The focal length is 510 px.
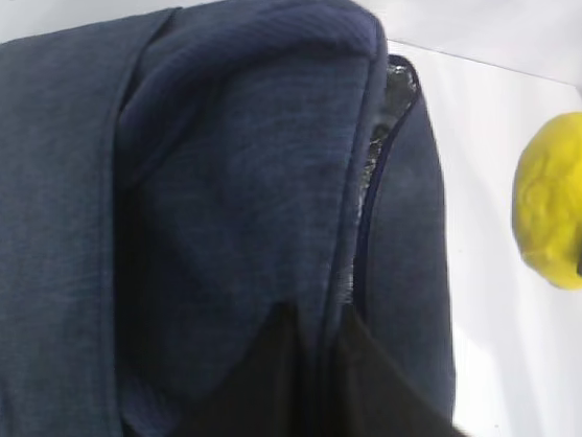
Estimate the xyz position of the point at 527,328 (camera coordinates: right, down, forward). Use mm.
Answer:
(218, 101, 473)

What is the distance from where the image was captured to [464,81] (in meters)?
0.44

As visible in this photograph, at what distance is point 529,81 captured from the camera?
0.50 m

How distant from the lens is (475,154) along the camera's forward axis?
440mm

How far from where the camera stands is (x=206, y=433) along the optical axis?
0.223 feet

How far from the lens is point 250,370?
0.08 m

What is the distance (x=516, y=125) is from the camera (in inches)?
19.05

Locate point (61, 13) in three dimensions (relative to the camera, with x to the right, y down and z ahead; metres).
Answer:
(-0.108, -0.097, 0.244)

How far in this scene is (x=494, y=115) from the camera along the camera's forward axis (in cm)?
46.1

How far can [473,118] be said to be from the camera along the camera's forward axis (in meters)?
0.44

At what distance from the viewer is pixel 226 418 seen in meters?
0.07
